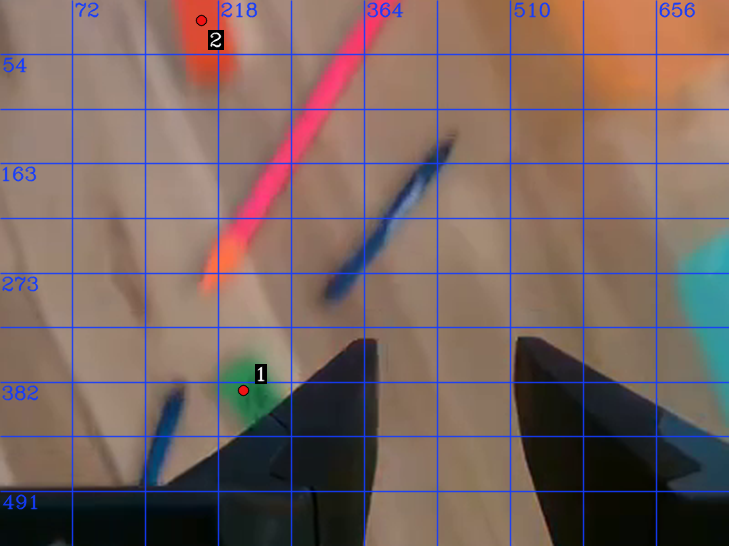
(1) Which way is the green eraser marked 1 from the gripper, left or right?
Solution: Left
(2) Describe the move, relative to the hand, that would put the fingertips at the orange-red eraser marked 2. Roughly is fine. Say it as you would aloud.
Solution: Ten centimetres to the left, then six centimetres up, then nineteen centimetres forward
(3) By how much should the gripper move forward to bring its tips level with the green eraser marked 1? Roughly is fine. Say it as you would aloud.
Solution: Twelve centimetres
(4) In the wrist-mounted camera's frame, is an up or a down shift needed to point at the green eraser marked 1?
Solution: Down
